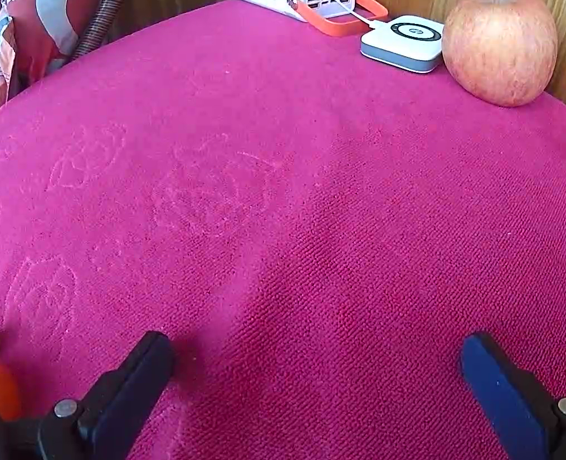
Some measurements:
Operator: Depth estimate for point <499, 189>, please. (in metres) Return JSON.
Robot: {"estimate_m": 0.147}
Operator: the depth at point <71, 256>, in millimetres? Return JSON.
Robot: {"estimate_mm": 143}
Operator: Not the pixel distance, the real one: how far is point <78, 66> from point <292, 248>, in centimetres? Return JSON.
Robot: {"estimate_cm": 31.7}
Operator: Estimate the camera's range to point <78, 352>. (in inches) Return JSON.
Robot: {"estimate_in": 4.5}
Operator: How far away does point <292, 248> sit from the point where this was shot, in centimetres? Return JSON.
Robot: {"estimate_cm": 13.7}
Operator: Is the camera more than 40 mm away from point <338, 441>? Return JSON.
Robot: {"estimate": true}
